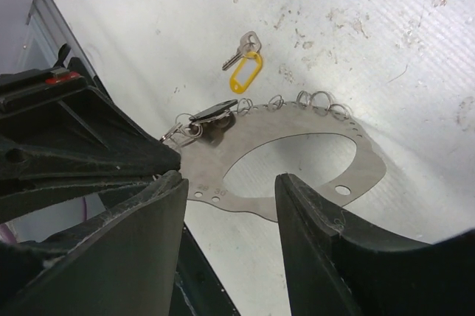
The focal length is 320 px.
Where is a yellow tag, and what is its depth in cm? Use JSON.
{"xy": [237, 87], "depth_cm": 34.4}
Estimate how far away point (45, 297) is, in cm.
4.6
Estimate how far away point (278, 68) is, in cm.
31.3
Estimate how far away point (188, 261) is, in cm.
40.9
